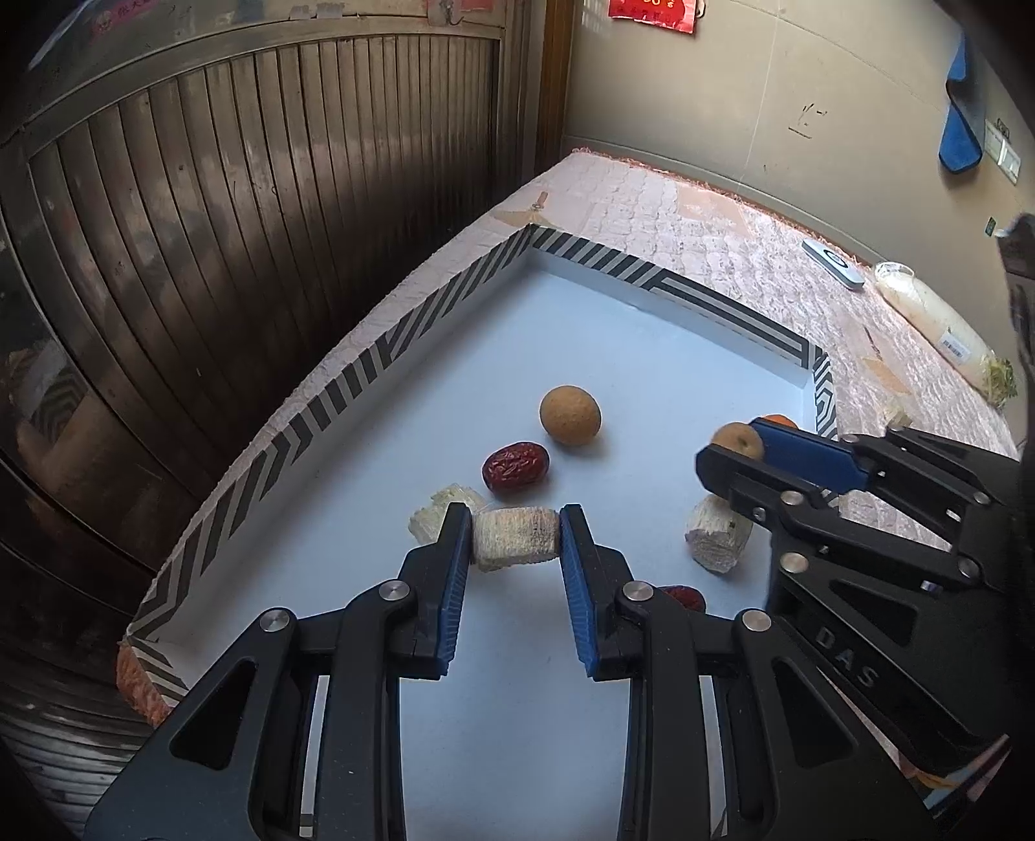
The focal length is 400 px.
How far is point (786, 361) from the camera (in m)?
0.219
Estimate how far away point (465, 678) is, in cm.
12.4
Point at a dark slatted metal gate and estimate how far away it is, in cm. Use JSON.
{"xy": [259, 227], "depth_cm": 23.4}
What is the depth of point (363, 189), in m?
0.328
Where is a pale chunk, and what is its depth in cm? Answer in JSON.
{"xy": [719, 541], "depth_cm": 13.7}
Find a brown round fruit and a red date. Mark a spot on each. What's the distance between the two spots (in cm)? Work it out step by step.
Brown round fruit: pixel (570, 415), depth: about 17.1 cm
Red date: pixel (516, 466), depth: about 16.2 cm
Gap across the image: about 3.2 cm
Depth gap = 17.1 - 16.2 = 0.9 cm
Distance = sqrt(gap across the image^2 + depth gap^2) = sqrt(3.2^2 + 0.9^2) = 3.3 cm
